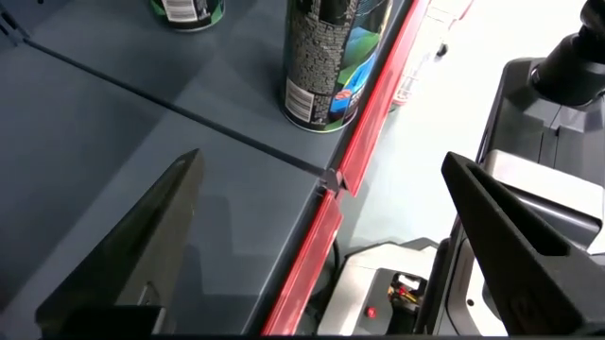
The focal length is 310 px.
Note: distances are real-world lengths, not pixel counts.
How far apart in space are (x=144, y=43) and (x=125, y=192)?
148 millimetres

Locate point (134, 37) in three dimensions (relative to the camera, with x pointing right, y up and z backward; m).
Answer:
(-0.153, 0.130, -0.289)

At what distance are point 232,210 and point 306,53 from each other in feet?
0.383

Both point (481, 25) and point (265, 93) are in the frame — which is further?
point (481, 25)

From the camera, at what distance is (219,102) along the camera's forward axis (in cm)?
26.4

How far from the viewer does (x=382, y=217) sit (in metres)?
1.145

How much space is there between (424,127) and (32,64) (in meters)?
1.358

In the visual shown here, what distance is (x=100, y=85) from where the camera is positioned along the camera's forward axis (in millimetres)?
262

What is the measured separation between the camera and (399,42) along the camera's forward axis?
0.316 m

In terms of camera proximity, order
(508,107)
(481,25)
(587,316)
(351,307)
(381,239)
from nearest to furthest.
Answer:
(587,316), (508,107), (351,307), (381,239), (481,25)

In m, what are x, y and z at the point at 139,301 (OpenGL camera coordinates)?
(-0.038, -0.029, -0.075)

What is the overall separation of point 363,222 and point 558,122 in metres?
0.747

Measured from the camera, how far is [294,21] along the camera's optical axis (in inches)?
7.29

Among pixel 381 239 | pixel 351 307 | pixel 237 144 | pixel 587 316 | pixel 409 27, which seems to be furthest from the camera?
pixel 381 239

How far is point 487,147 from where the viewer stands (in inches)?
17.10

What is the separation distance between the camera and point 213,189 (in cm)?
22.9

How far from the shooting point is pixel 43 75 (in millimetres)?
261

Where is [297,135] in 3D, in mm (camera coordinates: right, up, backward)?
(-2, 34, -255)

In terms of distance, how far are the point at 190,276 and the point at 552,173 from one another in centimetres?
45.5

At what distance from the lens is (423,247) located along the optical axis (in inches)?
39.74

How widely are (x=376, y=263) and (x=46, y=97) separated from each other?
896mm

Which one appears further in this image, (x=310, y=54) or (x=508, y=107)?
(x=508, y=107)

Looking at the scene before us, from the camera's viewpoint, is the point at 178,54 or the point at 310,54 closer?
the point at 310,54
